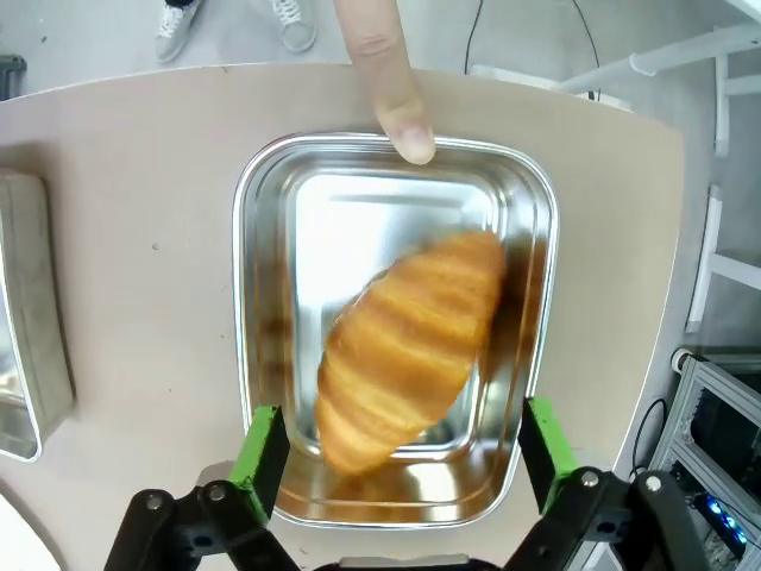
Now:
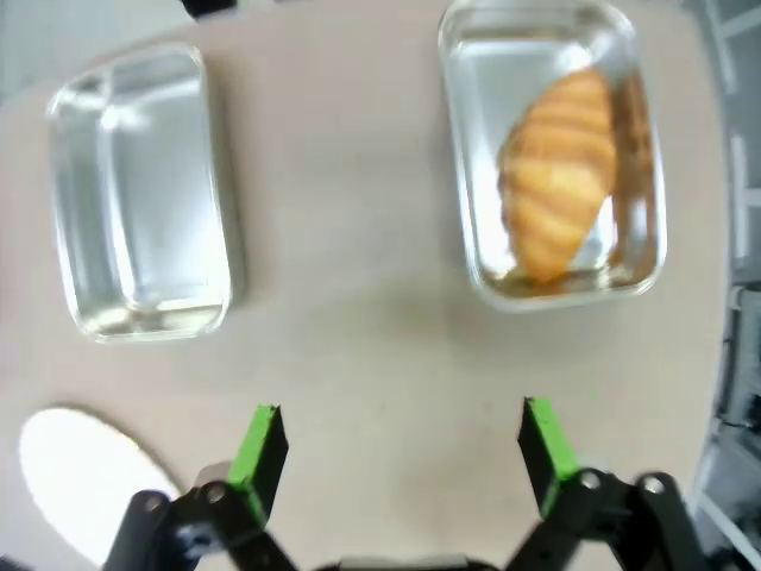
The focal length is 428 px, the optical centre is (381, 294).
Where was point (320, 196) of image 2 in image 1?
[134, 338]
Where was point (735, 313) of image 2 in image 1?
[675, 375]
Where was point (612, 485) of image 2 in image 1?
on the gripper
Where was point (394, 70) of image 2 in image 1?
[217, 202]
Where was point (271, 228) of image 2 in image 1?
[93, 357]
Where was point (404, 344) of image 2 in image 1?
hidden
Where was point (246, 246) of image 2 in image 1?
[73, 367]
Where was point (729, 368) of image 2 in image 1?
[658, 427]
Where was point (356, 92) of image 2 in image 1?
[172, 224]
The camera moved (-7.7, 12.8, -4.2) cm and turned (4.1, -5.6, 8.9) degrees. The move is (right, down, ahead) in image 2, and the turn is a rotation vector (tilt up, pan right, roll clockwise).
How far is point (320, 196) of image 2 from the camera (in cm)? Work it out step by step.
In image 1: (134, 338)
Lens distortion: too large to triangulate
Depth: about 27.6 cm
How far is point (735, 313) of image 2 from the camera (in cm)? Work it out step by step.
In image 1: (675, 375)
Lens distortion: too large to triangulate
Depth: about 112.3 cm
